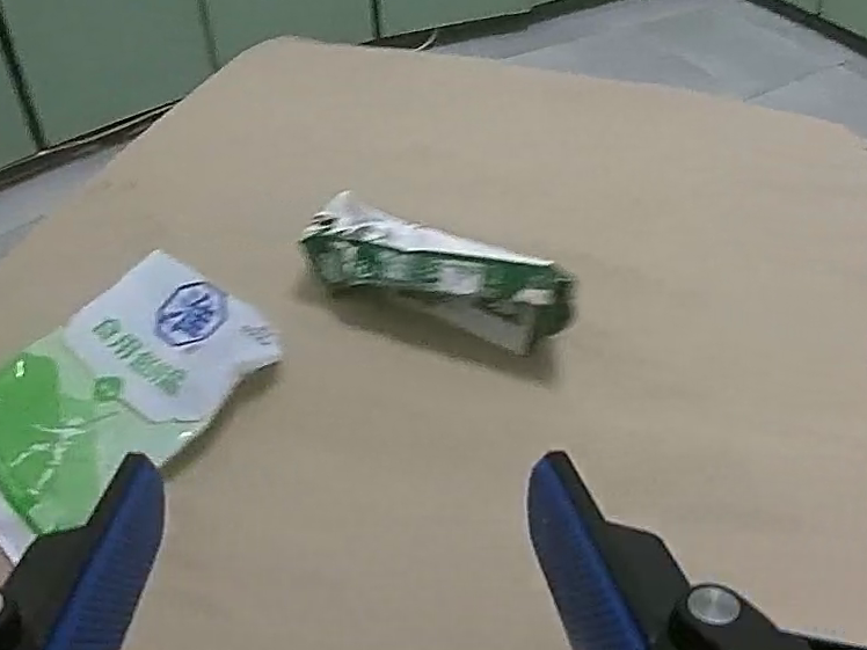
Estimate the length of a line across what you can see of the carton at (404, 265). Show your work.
Actual size ≈ 13.7 cm
Edge pixels: (302, 231), (571, 321)
Size in the image = √((571 - 302)² + (321 - 231)²) = 284 px
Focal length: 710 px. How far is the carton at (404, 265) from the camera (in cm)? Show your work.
Depth = focal length × actual size / size in the image = 710 × 13.7 / 284 = 34.2 cm
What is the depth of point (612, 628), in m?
0.08
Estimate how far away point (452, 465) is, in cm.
28.2
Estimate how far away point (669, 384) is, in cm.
29.7
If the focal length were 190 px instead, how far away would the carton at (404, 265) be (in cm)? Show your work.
Depth = focal length × actual size / size in the image = 190 × 13.7 / 284 = 9.2 cm
